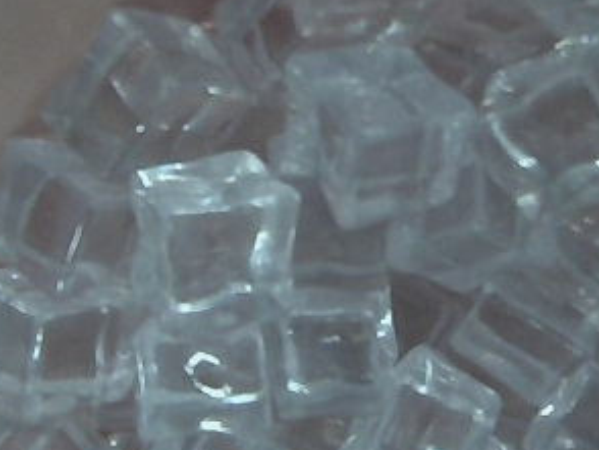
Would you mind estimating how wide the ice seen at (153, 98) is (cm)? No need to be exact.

Best guess: 3 cm.

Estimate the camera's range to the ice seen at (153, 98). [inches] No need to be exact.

Estimated at 6 in.

